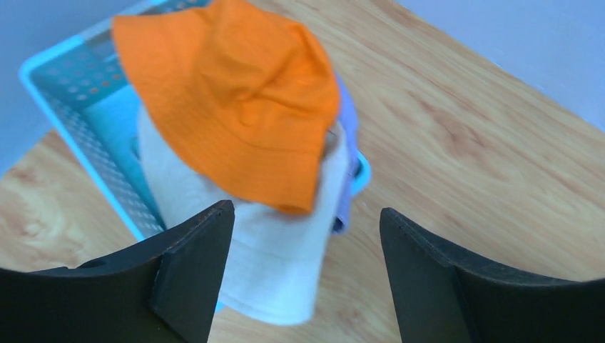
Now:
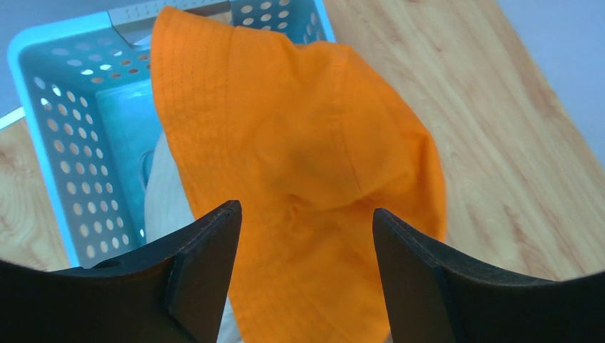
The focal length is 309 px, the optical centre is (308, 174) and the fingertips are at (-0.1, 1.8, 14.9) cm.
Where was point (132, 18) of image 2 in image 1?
[96, 32]
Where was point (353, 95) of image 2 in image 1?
[245, 16]
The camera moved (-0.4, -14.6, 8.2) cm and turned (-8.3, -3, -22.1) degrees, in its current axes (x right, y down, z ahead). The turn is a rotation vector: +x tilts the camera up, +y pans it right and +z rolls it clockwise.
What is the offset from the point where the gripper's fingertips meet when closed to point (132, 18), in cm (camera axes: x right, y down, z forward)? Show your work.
Match in image 1: (96, 32)
Lens distortion: small
Corrected for the turn = (96, 32) rotated by (8.3, 3, 22.1) degrees = (180, -94)
Shift in y = -94 − 18 = -112 px
Pixels from centre = -94 − 174 = -268 px
Depth = (focal length × move down − pixels from centre × move ahead) / shift = (309 × (-14.6) − (-268) × 8.2) / (-112) = (-4511.4 − (-2197.6)) / (-112) = -2313.8 / (-112) = 20.7 cm
Right of the camera ≈ -12.0 cm
Down from the camera ≈ -10.7 cm
From the fingertips = (right, down, depth) − fingertips = (-12.0, -10.7, 20.7) − (-0.1, 1.8, 14.9) = (-11.9, -12.5, 5.8) cm
Between the fingers? no
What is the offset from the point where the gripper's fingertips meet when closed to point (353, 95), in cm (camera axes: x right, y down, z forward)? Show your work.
Match in image 1: (245, 16)
Lens distortion: small
Corrected for the turn = (245, 16) rotated by (8.3, 3, 22.1) degrees = (335, -54)
Shift in y = -54 − 95 = -149 px
Pixels from centre = -54 − 174 = -228 px
Depth = (focal length × move down − pixels from centre × move ahead) / shift = (309 × (-14.6) − (-228) × 8.2) / (-149) = (-4511.4 − (-1869.6)) / (-149) = -2641.8 / (-149) = 17.7 cm
Right of the camera = (x − centre x) × depth / focal length = (353 − 308) × 17.7 / 309 = 2.6 cm
Down from the camera = (y − centre y) × depth / focal length = (95 − 174) × 17.7 / 309 = -4.5 cm
From the fingertips = (right, down, depth) − fingertips = (2.6, -4.5, 17.7) − (-0.1, 1.8, 14.9) = (2.7, -6.3, 2.8) cm
Between the fingers? no
